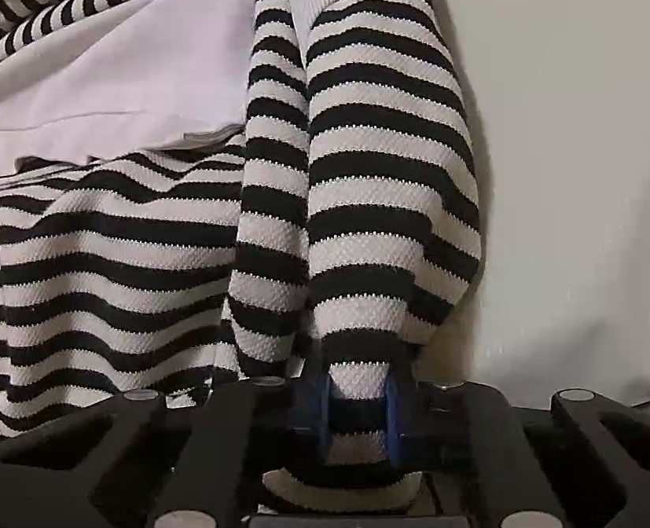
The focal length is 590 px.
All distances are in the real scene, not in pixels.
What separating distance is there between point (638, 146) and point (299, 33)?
5.14 inches

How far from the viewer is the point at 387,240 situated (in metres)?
0.148

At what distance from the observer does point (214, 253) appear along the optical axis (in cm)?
18.8

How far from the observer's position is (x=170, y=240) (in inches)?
7.54

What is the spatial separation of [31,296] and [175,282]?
0.062 meters

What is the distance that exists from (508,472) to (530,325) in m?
0.119

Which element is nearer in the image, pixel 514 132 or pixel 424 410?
pixel 424 410

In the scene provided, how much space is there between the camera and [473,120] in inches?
8.04

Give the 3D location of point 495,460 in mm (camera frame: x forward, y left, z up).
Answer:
(72, -22, -26)

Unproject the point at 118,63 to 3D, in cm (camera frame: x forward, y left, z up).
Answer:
(26.1, 10.2, 9.5)

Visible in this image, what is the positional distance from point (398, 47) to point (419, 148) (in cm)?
4.7

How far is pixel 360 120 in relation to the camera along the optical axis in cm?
16.2

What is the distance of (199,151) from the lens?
0.225 meters

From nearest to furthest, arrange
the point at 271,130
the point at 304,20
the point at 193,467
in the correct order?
1. the point at 193,467
2. the point at 271,130
3. the point at 304,20

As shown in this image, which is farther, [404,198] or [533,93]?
[533,93]

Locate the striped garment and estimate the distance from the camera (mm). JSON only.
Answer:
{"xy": [114, 22], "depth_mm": 264}

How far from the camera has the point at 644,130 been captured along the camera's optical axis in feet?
0.601

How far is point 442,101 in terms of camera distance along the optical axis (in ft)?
0.584
